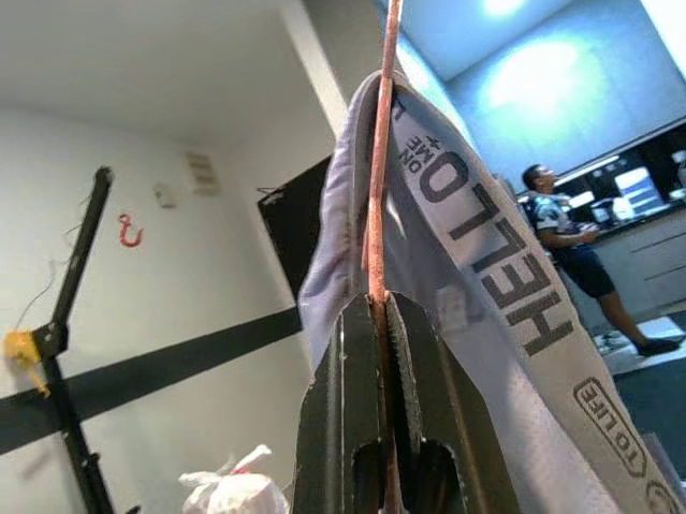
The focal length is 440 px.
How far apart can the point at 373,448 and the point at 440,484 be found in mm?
11

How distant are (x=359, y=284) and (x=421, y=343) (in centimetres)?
5.1

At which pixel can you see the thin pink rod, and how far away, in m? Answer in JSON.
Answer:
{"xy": [378, 192], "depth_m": 0.129}

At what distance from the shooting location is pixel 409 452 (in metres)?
0.068

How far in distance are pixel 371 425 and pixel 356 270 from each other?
2.69 inches

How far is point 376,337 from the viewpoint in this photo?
83 mm

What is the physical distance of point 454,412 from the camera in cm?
6.9

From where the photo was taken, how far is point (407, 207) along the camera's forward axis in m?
0.148

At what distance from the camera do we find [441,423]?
67mm

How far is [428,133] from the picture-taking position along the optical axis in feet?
0.517

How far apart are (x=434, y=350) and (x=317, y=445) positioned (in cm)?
2.7

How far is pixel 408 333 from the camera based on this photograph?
84mm

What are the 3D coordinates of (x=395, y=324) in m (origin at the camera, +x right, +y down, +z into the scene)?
(0.011, 0.014, 0.088)

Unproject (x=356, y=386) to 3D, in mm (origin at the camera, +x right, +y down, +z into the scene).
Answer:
(2, 21, 72)

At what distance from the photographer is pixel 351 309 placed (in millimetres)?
90
